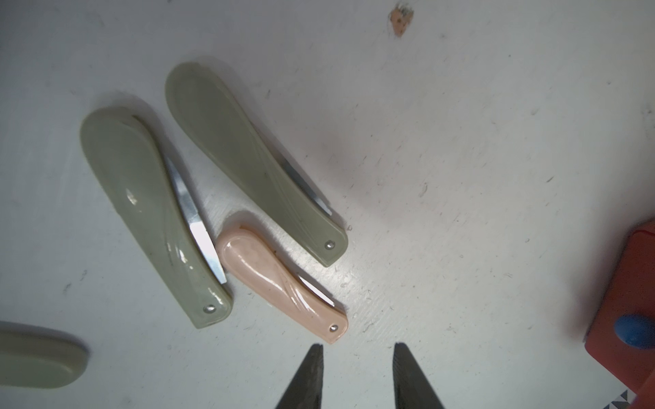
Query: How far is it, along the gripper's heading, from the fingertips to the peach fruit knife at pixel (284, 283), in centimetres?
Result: 3.7 cm
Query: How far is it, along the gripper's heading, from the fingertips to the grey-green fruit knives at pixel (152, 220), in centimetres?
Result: 2.4 cm
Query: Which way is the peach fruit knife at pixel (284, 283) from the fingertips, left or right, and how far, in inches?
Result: 1.2 in to the left
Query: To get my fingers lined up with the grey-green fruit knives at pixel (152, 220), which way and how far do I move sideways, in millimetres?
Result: 80 mm to the left
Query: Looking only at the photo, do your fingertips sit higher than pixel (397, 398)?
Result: yes
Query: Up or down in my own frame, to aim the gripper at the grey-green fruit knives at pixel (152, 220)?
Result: up
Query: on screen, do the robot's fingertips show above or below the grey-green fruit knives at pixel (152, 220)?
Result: below
